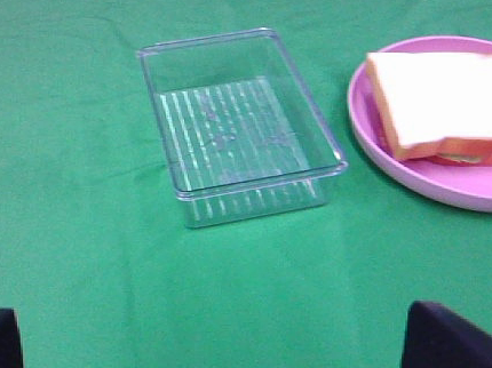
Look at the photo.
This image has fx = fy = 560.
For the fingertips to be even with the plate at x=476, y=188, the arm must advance 33.3 cm.
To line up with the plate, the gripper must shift right.
